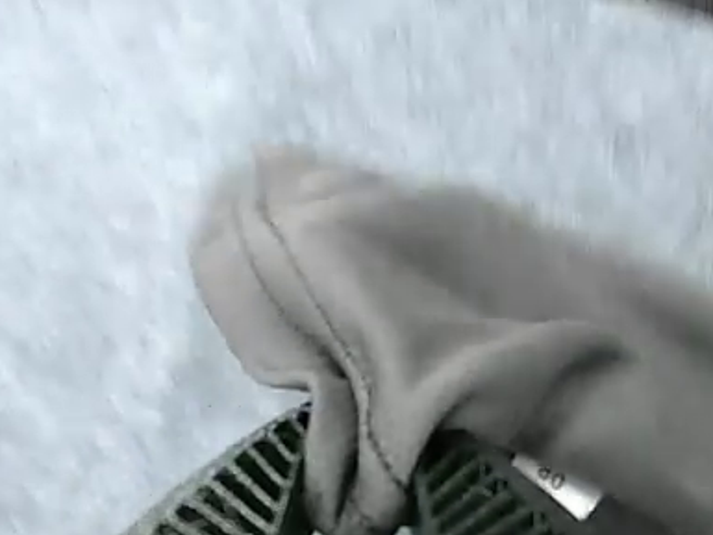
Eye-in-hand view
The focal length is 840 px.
What's the depth to pixel column 108, row 8? Tell me briefly.
=> Roughly 35.9 centimeters.
What's the distance from my viewpoint to pixel column 89, row 469? Tell me briefly.
=> The depth is 30.5 centimeters.
Tell me the distance between pixel column 302, row 58 and pixel column 243, row 15. Tell me briefly.
=> Somewhere around 3.2 centimeters.
What's the camera depth reading for pixel column 302, row 58? Tell me briefly.
=> It's 35.6 centimeters away.
Depth reading at pixel column 43, row 434? Tell me briefly.
=> 30.8 centimeters from the camera.
